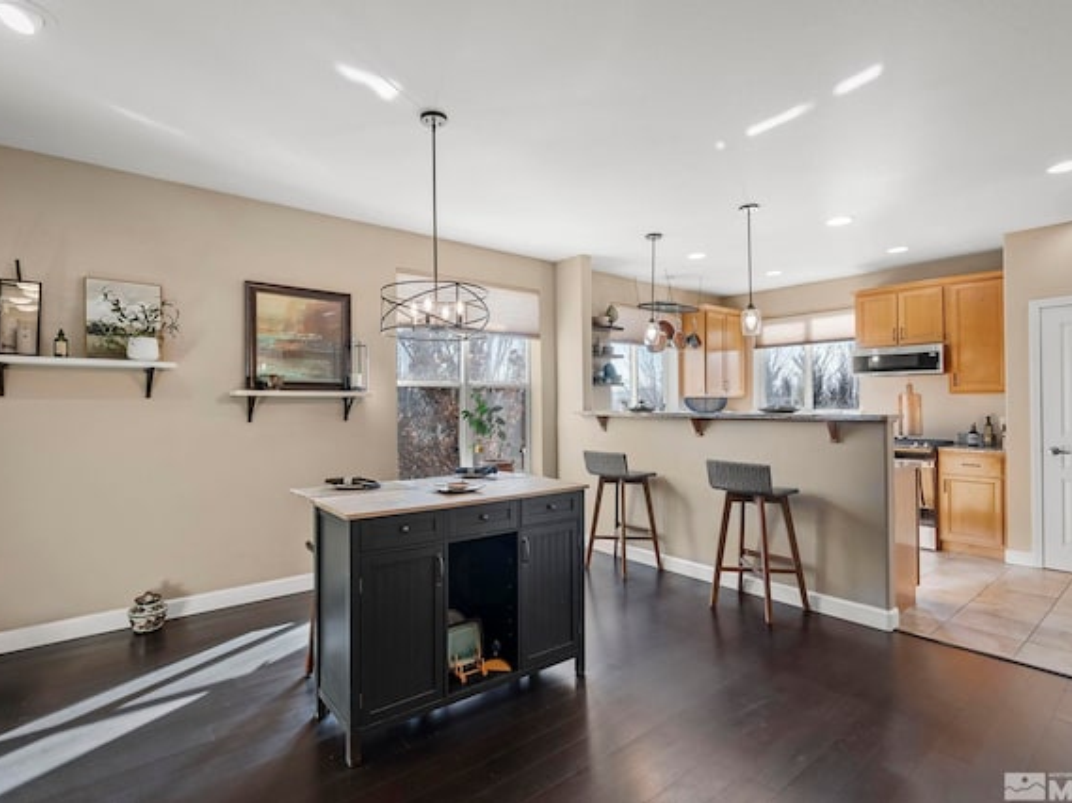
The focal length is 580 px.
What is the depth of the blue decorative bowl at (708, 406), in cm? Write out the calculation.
Endpoints: (683, 404), (727, 404)
Real size ≈ 32.7 cm
Apparent size = 727 - 683 = 44 px
Depth = focal length × real size / apparent size = 580 × 32.7 / 44 = 431.0 cm
